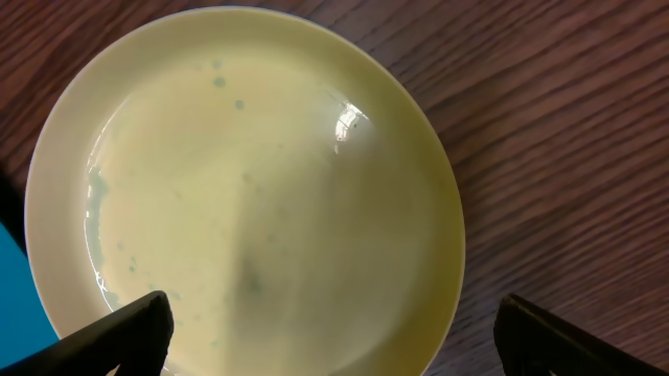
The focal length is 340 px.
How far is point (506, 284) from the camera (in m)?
0.155
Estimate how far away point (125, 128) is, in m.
0.153
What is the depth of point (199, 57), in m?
0.143
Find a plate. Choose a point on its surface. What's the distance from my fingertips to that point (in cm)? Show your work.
Where the fingertips would meet: pixel (330, 311), depth ≈ 9.5 cm
Plate: pixel (243, 188), depth ≈ 15.9 cm
Forward = object depth - fingertip depth = 15.9 - 9.5 = 6.4 cm
Right of the fingertips ≈ -4.1 cm
Down from the fingertips ≈ -3.4 cm
Distance = √(forward² + right² + down²) = √(6.4² + (-4.1)² + (-3.4)²) = 8.3 cm
